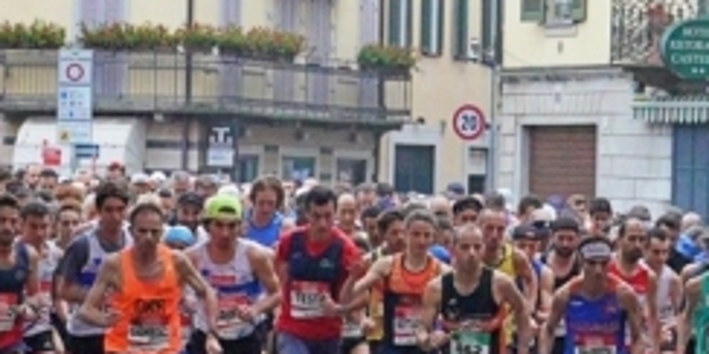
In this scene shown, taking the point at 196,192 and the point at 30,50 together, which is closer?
the point at 196,192

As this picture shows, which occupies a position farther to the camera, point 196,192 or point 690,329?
point 196,192

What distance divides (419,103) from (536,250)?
4213 cm

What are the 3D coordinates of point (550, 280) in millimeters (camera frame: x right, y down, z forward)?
(1172, 616, 15017)

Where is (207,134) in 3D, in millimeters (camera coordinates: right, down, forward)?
(-3061, -879, 52486)

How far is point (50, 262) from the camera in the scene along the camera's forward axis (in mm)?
16336

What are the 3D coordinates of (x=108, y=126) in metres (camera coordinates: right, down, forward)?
(-5.03, -1.04, 51.53)

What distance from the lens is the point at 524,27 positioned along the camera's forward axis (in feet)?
128

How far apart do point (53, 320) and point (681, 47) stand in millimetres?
14478

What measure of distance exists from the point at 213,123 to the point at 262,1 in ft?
13.8

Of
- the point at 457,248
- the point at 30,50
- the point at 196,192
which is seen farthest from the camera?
the point at 30,50

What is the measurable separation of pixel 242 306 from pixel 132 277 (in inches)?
54.2

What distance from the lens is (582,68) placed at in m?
37.6

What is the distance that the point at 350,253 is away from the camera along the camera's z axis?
14.9 metres

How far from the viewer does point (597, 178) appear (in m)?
37.9

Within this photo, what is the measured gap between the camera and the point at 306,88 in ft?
180

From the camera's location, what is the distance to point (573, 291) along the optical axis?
1337 centimetres

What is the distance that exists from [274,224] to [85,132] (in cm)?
1625

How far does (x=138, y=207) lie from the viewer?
1322 cm

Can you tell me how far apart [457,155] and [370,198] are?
127 ft

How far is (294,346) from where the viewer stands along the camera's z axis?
14.8m

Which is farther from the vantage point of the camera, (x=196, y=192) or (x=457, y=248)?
(x=196, y=192)

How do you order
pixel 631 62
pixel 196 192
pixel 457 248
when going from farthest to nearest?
pixel 631 62, pixel 196 192, pixel 457 248
